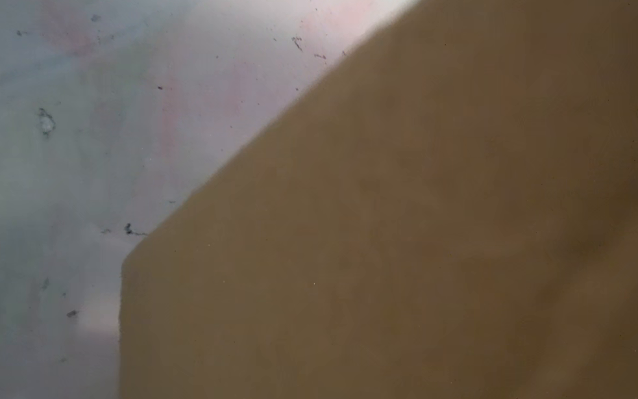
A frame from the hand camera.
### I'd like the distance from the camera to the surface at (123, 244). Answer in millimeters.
148

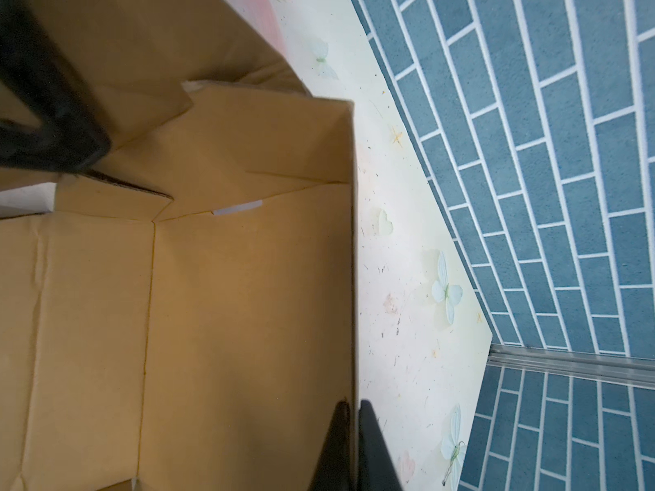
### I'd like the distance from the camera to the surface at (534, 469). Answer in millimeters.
431

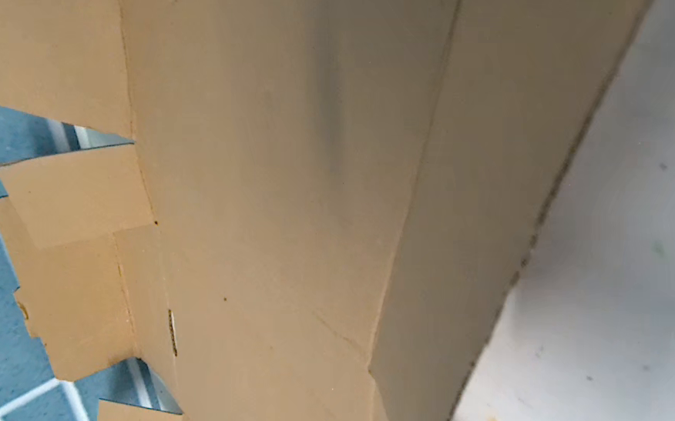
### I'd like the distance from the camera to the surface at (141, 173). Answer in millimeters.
269

